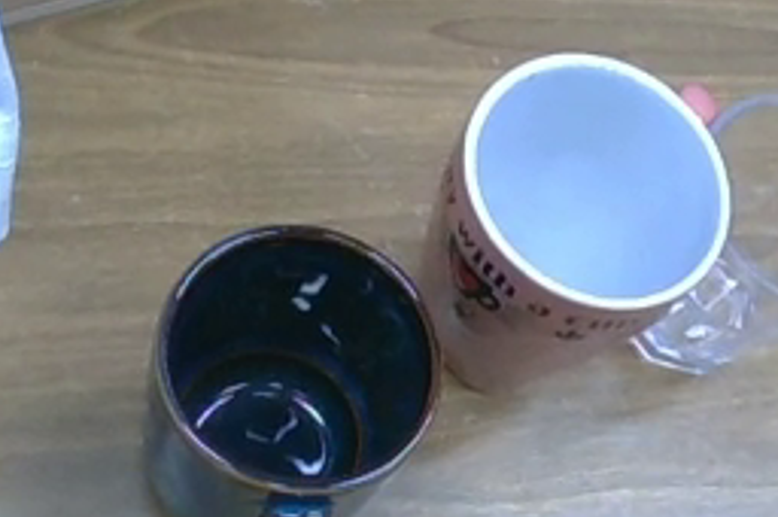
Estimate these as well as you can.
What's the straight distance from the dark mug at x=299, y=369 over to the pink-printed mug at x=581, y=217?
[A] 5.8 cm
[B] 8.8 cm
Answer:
B
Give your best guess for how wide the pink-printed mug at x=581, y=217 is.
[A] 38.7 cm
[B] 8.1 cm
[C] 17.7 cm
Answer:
B
